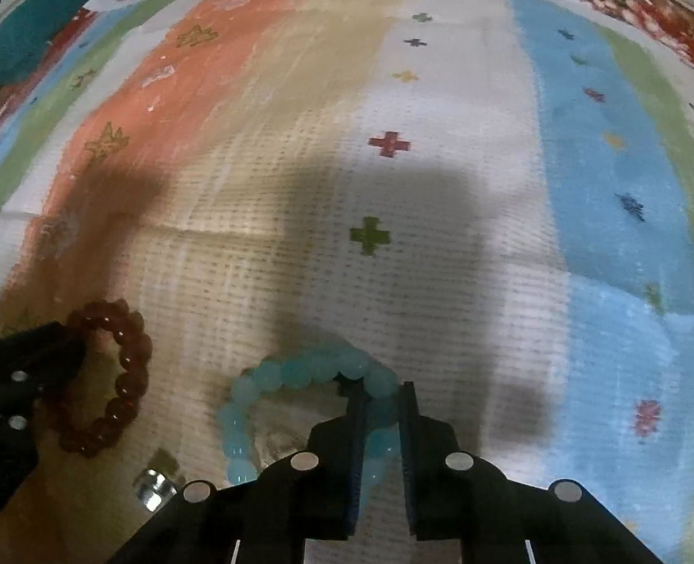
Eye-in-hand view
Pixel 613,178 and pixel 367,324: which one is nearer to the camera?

pixel 367,324

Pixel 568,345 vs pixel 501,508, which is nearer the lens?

pixel 501,508

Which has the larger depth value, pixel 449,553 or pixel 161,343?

pixel 161,343

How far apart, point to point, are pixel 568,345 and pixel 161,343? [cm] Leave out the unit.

16.8

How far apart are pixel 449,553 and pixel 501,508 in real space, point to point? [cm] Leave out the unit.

6.7

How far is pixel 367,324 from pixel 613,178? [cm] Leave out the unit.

16.6

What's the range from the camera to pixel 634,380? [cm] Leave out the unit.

11.0

